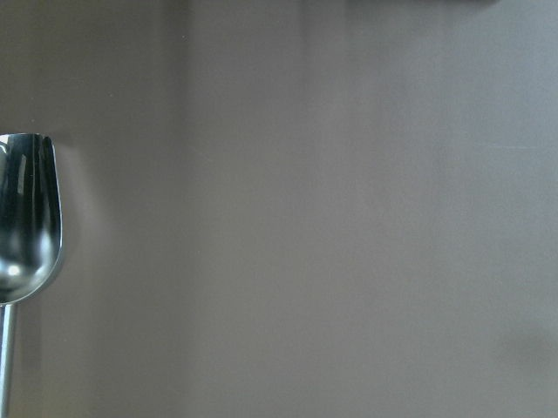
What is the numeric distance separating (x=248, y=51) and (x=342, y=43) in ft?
0.274

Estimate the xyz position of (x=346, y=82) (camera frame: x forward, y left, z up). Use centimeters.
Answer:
(35.8, -5.9, 11.1)

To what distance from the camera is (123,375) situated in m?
0.371

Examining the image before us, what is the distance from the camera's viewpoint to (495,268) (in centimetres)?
36.5

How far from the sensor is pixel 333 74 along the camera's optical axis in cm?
35.8

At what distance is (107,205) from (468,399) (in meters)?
0.375

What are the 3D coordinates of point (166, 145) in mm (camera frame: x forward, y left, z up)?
(362, 101, 56)

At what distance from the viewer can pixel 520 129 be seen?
359mm

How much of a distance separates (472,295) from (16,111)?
0.444m

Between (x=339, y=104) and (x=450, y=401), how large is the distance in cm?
29.0

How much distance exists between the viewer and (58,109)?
0.361 m

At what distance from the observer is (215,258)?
366mm

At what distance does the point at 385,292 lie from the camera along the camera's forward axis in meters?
0.367

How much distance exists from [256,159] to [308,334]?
0.166 m

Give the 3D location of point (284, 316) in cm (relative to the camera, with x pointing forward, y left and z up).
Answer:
(36.8, -0.4, -10.0)

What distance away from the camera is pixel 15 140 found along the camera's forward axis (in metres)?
0.353

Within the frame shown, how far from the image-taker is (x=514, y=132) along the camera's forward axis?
35.9 centimetres

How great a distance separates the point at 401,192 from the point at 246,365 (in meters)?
0.212
